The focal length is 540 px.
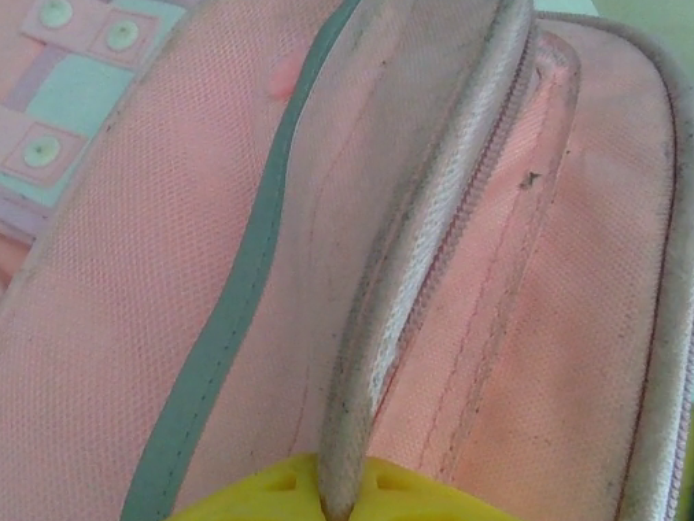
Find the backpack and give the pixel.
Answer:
[467,232]

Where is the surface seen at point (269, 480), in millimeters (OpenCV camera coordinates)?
(-12, 33, 79)

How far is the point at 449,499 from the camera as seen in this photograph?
7.2 cm

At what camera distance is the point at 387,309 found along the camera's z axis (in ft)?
0.270

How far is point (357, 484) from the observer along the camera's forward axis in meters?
0.076

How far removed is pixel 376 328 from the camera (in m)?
0.082

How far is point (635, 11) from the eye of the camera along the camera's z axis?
0.590 metres

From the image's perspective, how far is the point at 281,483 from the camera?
7.9 cm

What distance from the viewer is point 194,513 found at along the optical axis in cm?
6.9

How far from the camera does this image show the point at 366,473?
0.081 metres
